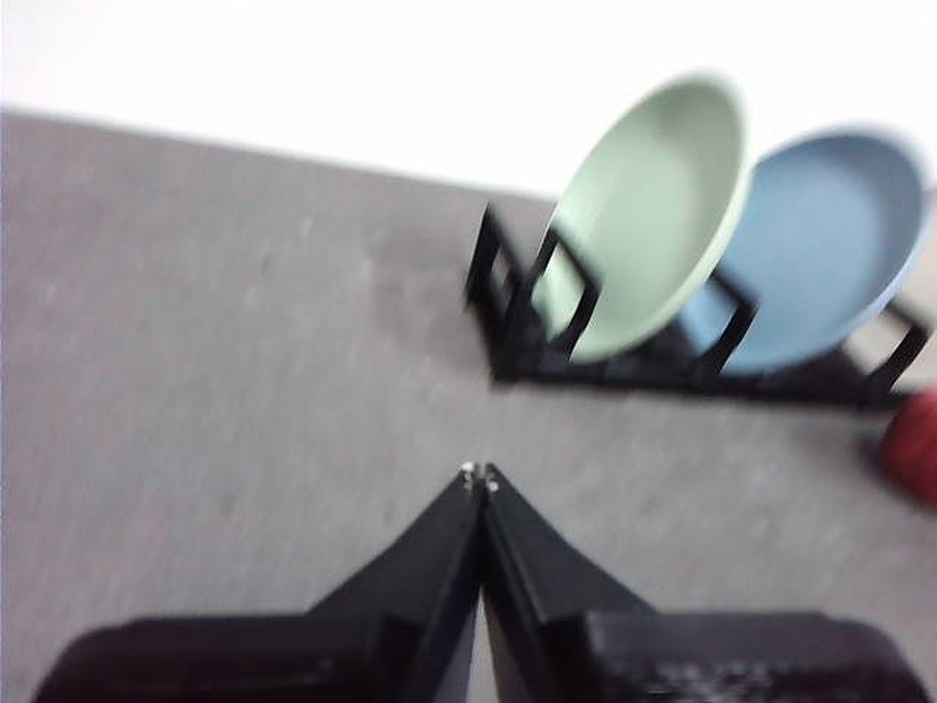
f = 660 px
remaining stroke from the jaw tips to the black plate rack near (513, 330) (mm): 294
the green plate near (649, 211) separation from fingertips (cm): 38.7
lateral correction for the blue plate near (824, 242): right
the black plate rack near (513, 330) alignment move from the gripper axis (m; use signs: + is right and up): (0.022, -0.066)
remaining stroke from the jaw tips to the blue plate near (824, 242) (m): 0.367
